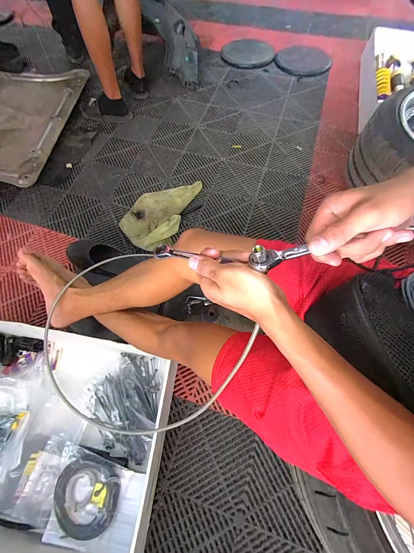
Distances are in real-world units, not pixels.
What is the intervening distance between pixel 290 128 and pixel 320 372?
4.482 ft

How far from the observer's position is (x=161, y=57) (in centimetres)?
141.3

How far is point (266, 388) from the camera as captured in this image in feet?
1.195

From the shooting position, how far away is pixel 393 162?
75.4 centimetres

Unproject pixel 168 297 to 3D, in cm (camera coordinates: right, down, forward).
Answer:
(-9.2, 4.9, 56.6)

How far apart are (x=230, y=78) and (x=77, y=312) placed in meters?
1.594

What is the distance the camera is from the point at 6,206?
1.014 m

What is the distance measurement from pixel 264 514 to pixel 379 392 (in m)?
0.585

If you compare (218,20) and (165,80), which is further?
(218,20)

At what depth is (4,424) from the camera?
0.642 metres

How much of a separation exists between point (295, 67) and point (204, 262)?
73.47 inches

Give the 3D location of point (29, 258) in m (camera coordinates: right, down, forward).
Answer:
(-0.455, -0.045, 0.608)

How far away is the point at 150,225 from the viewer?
3.008ft

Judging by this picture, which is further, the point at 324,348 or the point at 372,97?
the point at 372,97

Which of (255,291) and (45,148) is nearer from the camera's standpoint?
(255,291)

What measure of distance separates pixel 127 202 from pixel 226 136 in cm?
61.4

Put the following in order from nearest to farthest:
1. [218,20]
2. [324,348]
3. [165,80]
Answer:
[324,348]
[165,80]
[218,20]

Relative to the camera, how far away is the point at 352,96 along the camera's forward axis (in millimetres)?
1318

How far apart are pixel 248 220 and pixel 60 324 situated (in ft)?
2.450

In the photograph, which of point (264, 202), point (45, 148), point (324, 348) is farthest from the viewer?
point (45, 148)

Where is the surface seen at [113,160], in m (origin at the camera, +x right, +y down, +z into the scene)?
(-0.452, -0.560, 1.146)

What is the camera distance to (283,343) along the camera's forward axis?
0.769 feet

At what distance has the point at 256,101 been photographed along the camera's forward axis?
1348 millimetres
